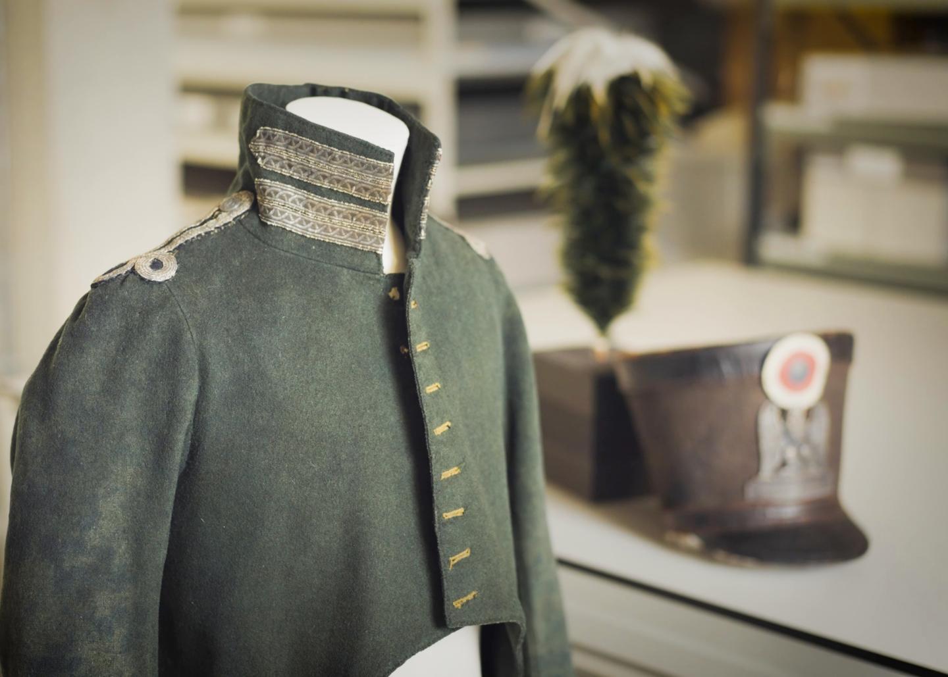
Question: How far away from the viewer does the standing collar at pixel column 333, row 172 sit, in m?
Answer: 1.25 meters

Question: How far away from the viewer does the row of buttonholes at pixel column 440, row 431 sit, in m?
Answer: 1.28 meters

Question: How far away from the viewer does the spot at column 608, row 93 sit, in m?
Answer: 1.89 meters

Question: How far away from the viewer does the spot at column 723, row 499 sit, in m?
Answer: 1.72 meters

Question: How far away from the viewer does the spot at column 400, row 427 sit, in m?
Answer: 1.28 meters

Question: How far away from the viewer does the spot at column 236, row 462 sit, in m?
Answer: 1.23 meters

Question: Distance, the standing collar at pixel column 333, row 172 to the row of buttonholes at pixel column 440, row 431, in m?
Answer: 0.21 meters

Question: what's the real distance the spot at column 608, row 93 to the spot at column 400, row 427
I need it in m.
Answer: 0.73 meters

